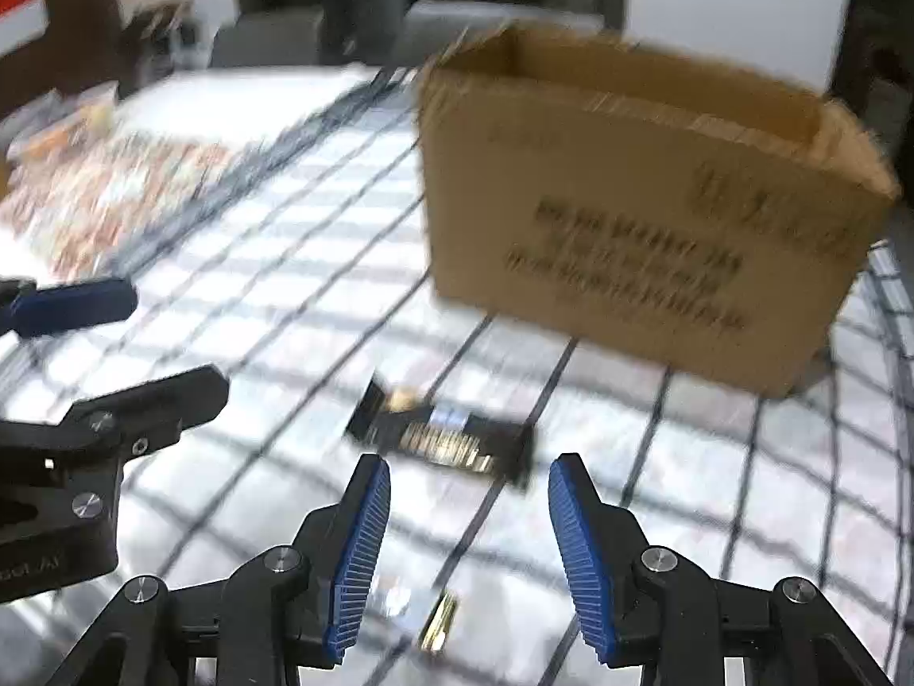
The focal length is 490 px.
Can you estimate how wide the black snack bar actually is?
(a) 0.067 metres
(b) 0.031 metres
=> b
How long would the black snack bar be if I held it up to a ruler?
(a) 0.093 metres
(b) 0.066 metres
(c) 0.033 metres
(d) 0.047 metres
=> a
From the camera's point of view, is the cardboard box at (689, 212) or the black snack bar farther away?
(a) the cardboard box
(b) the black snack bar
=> b
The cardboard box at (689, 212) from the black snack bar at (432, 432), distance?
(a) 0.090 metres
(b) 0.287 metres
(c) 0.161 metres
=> c
